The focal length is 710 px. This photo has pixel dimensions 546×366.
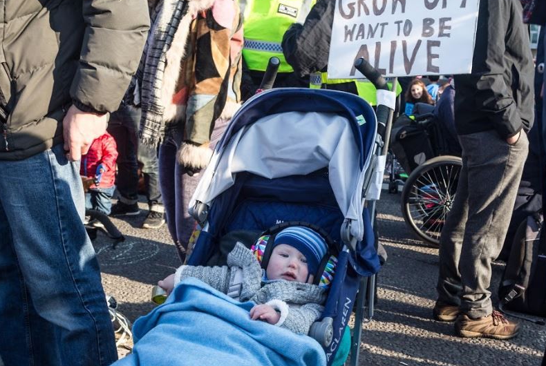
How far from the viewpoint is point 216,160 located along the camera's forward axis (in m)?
2.77

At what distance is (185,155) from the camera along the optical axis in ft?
11.5

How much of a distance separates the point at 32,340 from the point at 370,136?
1.61 metres

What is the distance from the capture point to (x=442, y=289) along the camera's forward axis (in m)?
4.24

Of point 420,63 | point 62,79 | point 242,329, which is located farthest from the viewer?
point 420,63

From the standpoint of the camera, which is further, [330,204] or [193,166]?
[193,166]

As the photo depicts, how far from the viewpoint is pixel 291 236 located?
263cm

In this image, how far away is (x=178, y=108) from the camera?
358cm

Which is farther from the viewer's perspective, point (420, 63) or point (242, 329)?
point (420, 63)

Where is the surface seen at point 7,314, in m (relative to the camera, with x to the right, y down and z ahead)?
(-1.08, 0.54, 2.89)

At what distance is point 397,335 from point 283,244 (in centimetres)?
169

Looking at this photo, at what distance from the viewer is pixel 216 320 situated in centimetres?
210

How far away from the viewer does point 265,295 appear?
7.92ft

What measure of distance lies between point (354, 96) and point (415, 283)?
2.58 metres

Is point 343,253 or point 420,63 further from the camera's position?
point 420,63

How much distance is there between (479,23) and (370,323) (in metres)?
1.81

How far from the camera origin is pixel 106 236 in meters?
5.83

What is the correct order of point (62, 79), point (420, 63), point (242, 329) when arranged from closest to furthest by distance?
1. point (242, 329)
2. point (62, 79)
3. point (420, 63)

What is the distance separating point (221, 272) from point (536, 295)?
237cm

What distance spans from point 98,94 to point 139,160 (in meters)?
3.89

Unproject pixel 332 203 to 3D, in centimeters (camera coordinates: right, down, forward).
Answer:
(24, 8, 290)

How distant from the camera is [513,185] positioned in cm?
388

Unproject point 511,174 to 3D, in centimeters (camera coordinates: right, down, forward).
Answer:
(129, -5, 384)
